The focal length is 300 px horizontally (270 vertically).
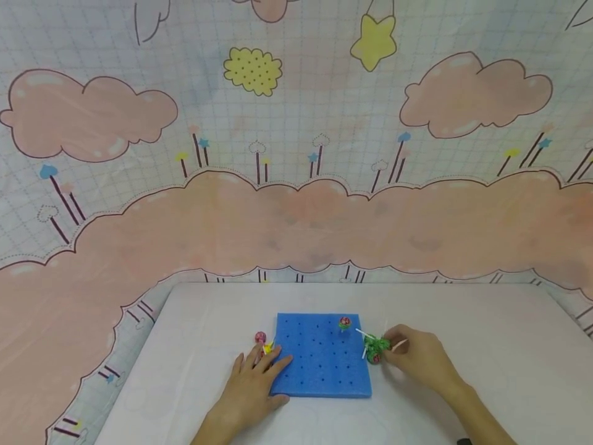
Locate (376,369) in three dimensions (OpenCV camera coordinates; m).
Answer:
(0.163, 0.331, 0.610)

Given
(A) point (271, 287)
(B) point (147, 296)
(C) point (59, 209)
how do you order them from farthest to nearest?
(A) point (271, 287) > (B) point (147, 296) > (C) point (59, 209)

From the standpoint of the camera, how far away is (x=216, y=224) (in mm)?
677

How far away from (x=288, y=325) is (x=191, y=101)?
54.9cm

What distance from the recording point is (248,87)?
479mm

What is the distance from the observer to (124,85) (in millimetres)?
419

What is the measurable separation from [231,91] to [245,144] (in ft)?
0.326

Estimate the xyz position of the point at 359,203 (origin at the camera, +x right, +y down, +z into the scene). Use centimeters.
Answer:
(13.6, -4.4, 64.2)

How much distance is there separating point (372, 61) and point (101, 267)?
24.22 inches

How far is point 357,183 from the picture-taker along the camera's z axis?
0.600 meters

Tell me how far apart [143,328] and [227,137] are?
1.771ft

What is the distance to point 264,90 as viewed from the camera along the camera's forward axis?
1.565ft

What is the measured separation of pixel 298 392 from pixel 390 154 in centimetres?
52.1

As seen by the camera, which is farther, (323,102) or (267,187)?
(267,187)

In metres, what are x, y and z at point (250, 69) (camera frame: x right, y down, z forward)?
(-0.072, -0.265, 0.462)

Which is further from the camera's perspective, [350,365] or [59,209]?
[350,365]

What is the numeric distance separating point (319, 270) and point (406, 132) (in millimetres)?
432

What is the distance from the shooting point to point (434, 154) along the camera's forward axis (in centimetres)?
55.8

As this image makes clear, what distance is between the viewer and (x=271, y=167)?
57.4cm

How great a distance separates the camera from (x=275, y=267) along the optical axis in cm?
78.9

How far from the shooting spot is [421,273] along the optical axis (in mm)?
791

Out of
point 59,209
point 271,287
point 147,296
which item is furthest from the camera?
point 271,287

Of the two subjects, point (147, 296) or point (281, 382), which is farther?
point (147, 296)
